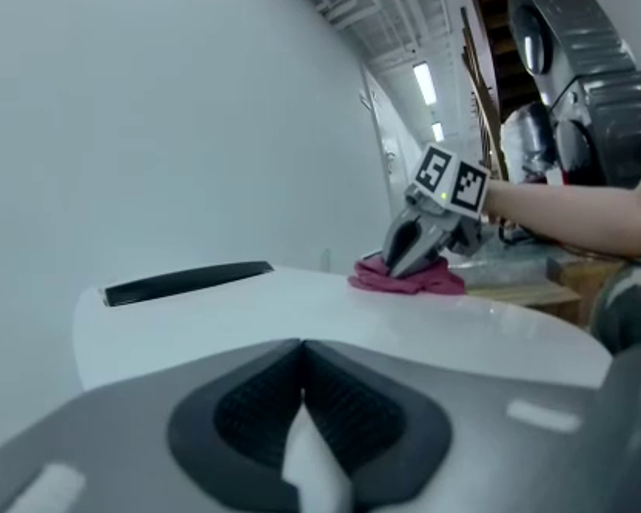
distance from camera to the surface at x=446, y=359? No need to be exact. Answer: Around 6 inches.
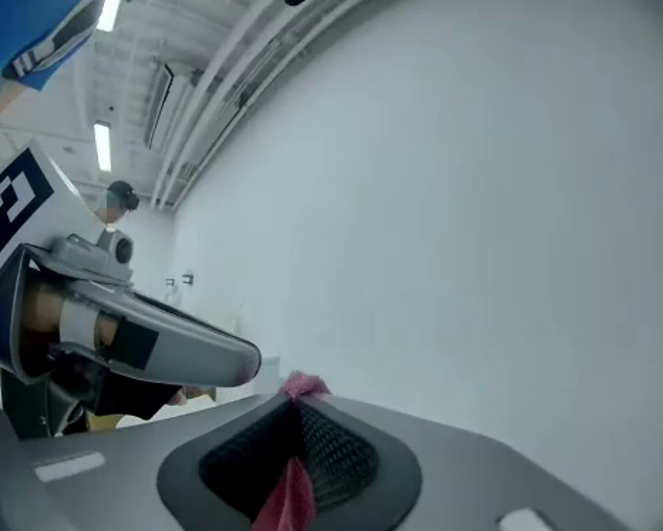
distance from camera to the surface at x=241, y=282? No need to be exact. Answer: Around 50 inches.
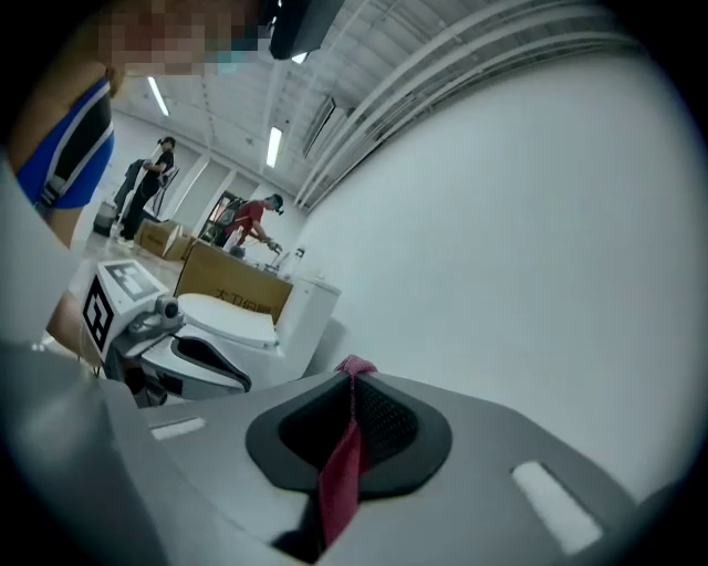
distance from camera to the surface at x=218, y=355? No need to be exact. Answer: Around 6 inches.
